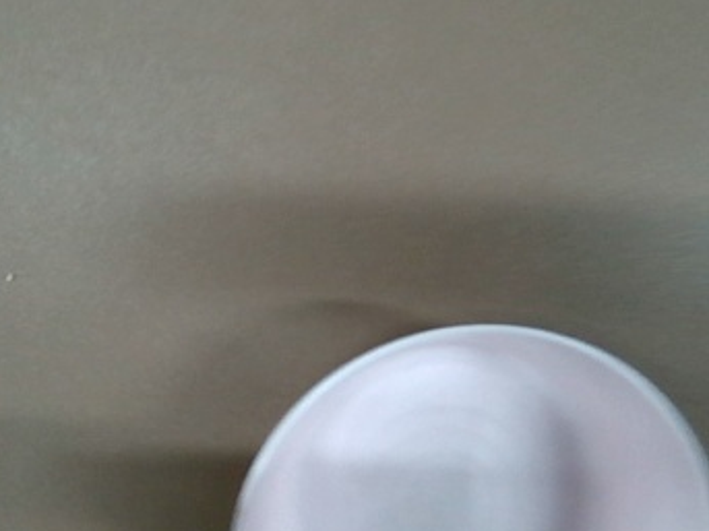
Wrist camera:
Q1. Estimate how far the spot at column 195, row 453 lies from the spot at column 395, row 215 in the physical scene. Reply in plain English.
A1. Measured in 3D, the distance from the spot at column 395, row 215 to the spot at column 195, row 453 is 3.5in.

Q2. Give me the range from the camera to the spot at column 350, row 246. Reply in plain English.
A2. From where the picture was taken, the spot at column 350, row 246 is about 8.8in away.

Q3. What's the depth of the spot at column 278, row 67 in this frame? Reply in plain English.
A3. From the viewpoint of this photo, the spot at column 278, row 67 is 8.6in away.

Q4. How far is the spot at column 350, row 246 to the spot at column 399, row 424? Reply in plain English.
A4. distance from the spot at column 350, row 246 to the spot at column 399, row 424 is roughly 2.0in

Q5. Depth reading at the spot at column 563, row 139? Reply in plain English.
A5. In camera coordinates, the spot at column 563, row 139 has a depth of 9.0in.

Q6. How far does the spot at column 395, row 215 lie from the point of view of this shot? Reply in plain English.
A6. The z-distance from the camera to the spot at column 395, row 215 is 8.9in.

Q7. what depth is the spot at column 399, row 424 at
Reply in plain English.
A7. The z-distance from the camera to the spot at column 399, row 424 is 8.9in.

Q8. What depth does the camera see the spot at column 195, row 453 at? Reply in plain English.
A8. The spot at column 195, row 453 appears at a camera distance of 8.9in.

